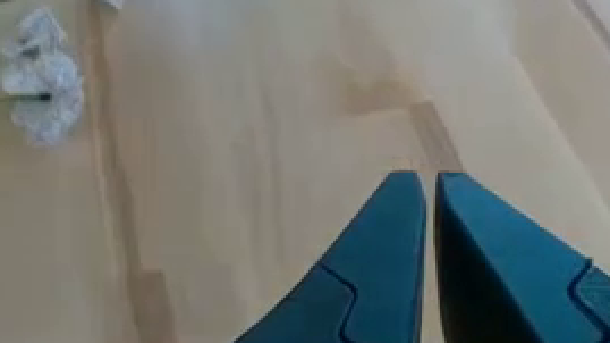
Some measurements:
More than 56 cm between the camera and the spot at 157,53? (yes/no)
No
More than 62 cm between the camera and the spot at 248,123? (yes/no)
No
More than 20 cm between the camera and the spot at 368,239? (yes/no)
No
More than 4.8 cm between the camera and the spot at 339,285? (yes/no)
Yes
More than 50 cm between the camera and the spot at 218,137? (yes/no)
No
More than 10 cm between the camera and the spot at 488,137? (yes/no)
Yes
